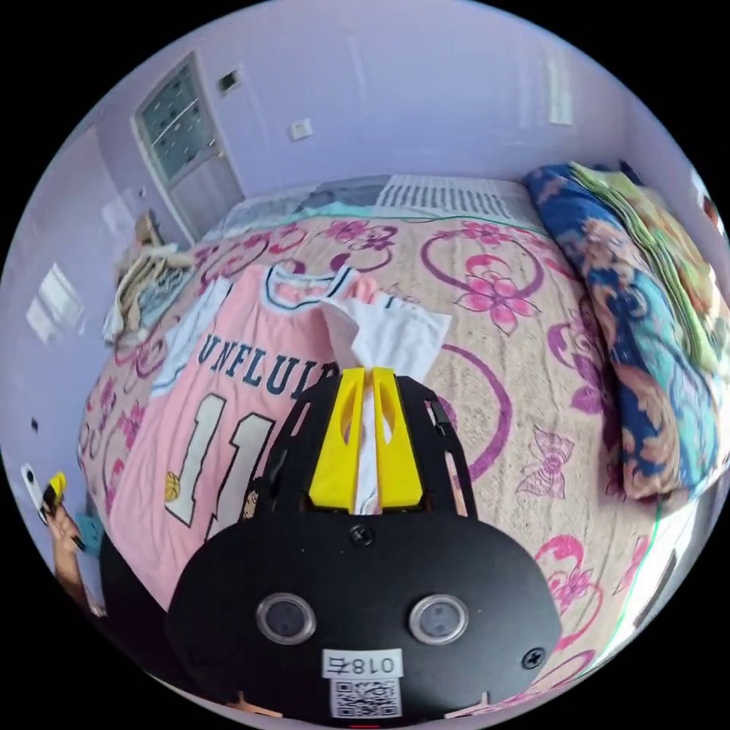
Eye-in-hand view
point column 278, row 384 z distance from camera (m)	0.310
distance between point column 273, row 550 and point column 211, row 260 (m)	0.938
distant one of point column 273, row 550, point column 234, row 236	point column 234, row 236
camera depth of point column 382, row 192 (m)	0.685
